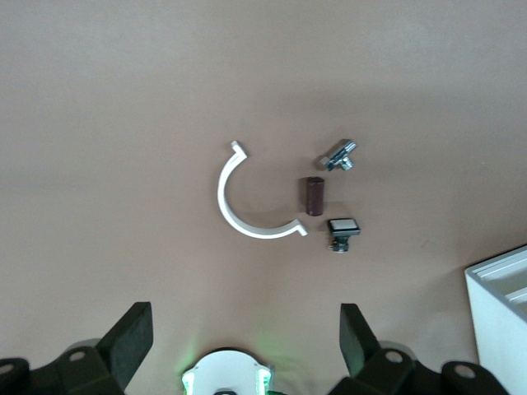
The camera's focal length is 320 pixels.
the white curved bracket at <295, 225> offset left or right ... Right 6.0 cm.
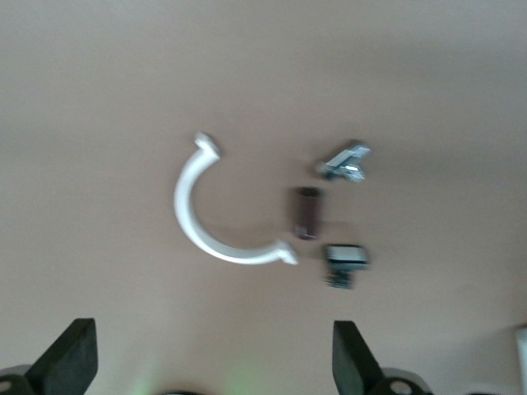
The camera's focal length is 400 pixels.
the white curved bracket at <207, 154> offset left or right ... Left 2.7 cm.
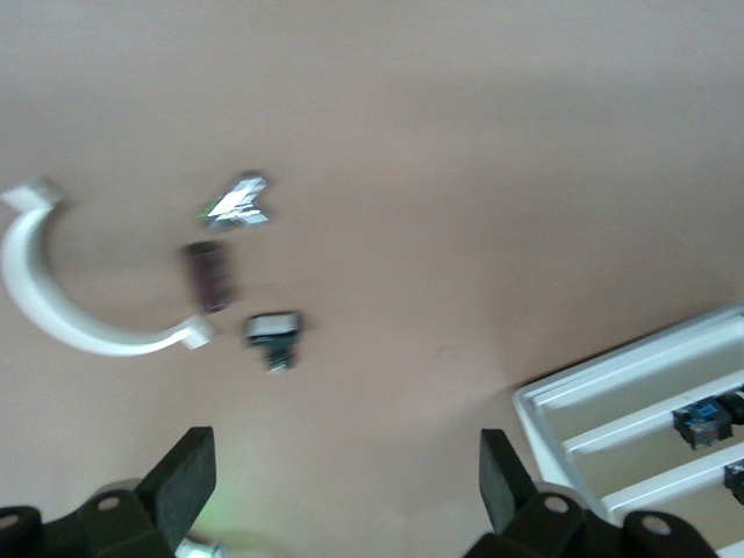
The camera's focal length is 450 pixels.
the white curved bracket at <31, 285> offset left or right ... Left 29.6 cm.
